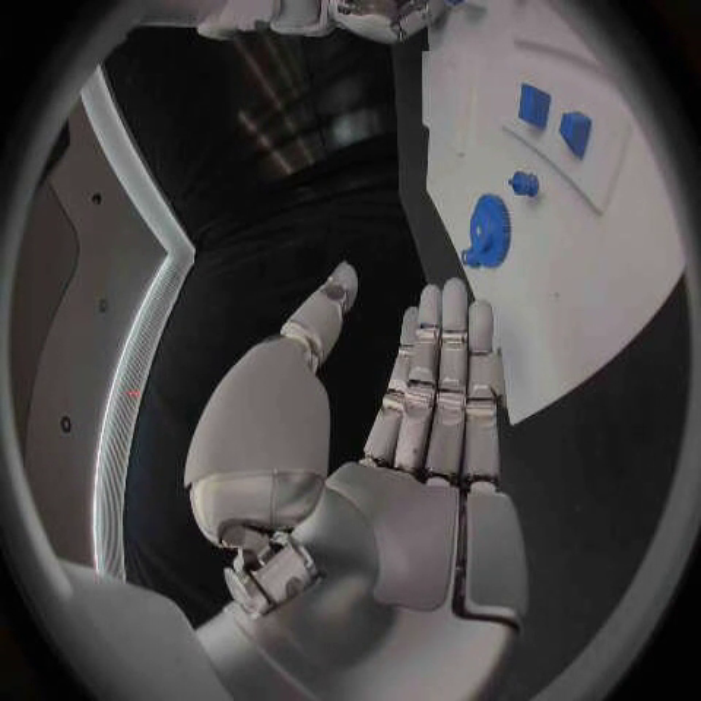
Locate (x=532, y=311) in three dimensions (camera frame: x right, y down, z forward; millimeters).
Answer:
(143, -25, 122)

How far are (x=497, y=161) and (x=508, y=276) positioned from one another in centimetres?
8.8

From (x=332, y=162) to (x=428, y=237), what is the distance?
825 millimetres

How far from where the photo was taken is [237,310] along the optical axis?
0.914 meters

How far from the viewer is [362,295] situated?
796mm

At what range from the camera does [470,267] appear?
22.3 cm

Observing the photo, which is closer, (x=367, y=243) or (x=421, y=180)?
(x=421, y=180)

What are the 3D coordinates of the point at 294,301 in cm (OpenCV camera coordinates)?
(-26.2, -17.6, 85.5)

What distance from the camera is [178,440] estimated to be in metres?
0.703

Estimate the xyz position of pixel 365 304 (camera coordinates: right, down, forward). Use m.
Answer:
(0.048, -0.148, 0.784)

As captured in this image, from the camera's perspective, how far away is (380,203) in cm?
99.3

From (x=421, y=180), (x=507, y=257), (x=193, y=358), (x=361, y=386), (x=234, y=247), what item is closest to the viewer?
(x=507, y=257)

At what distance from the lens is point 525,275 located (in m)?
0.124

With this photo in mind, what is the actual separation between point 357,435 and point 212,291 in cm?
108.9

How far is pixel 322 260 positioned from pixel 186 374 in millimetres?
861

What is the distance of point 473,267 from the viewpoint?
8.47 inches

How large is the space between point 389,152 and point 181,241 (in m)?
1.545

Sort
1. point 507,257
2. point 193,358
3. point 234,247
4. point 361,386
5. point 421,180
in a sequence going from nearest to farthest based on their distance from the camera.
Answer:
point 507,257 → point 421,180 → point 361,386 → point 193,358 → point 234,247

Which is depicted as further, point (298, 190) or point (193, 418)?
point (298, 190)

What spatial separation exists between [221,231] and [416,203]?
4.604ft

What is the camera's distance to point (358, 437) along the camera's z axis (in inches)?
23.50

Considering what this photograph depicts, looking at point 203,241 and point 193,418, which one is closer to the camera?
point 193,418

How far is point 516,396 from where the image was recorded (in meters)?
0.153
